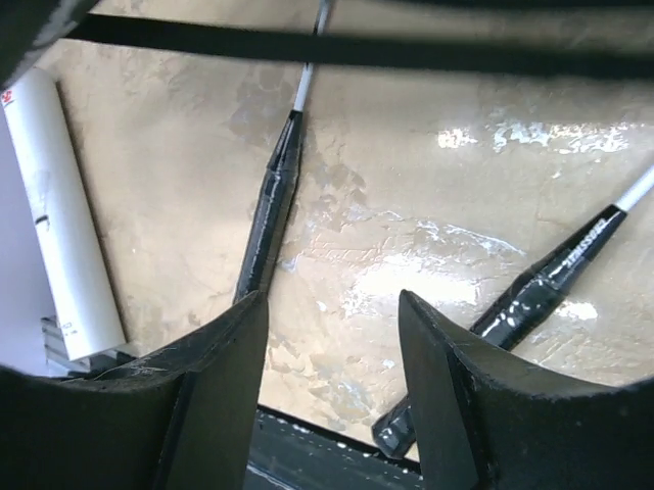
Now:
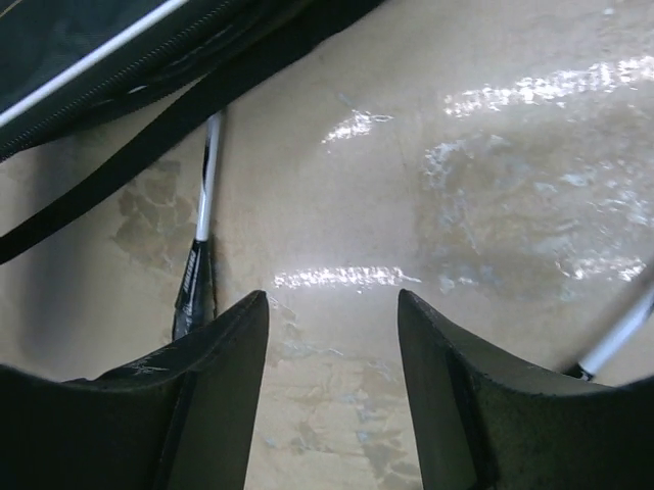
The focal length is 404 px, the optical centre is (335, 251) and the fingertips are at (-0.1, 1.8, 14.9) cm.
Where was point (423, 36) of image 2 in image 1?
out of view
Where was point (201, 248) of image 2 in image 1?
[296, 117]
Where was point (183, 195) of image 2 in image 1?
[288, 80]
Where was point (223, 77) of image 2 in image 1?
out of view
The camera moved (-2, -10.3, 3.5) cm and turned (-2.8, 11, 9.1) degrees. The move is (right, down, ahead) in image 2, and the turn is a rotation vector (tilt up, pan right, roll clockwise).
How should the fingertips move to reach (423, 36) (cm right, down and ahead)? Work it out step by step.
In image 1: out of view, so can't triangulate
Depth by eye ≈ 18.3 cm
Right of the camera ≈ 4.1 cm
Down from the camera ≈ -9.9 cm
Offset = (right, down, depth) - fingertips = (4.1, -9.9, 18.3) - (-0.1, 1.8, 14.9) = (4.2, -11.7, 3.4) cm
Between the fingers? no
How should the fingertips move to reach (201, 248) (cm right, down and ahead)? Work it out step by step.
In image 1: (296, 117)
Lens distortion: small
Corrected for the turn = (296, 117) rotated by (2.8, -11, -9.1) degrees = (190, 103)
Parallax in y = 103 - 248 = -145 px
Pixels from centre = 103 - 251 = -148 px
Depth = (focal length * move down - pixels from centre * move ahead) / parallax = (404 * (-10.3) - (-148) * 3.5) / (-145) = (-4161.2 - (-518)) / (-145) = -3643.2 / (-145) = 25.1 cm
Right of the camera = (x - centre x) * depth / focal length = (201 - 335) * 25.1 / 404 = -8.3 cm
Down from the camera = (y - centre y) * depth / focal length = (248 - 251) * 25.1 / 404 = -0.2 cm
Offset = (right, down, depth) - fingertips = (-8.3, -0.2, 25.1) - (-0.1, 1.8, 14.9) = (-8.2, -2.0, 10.2) cm
Between the fingers? no
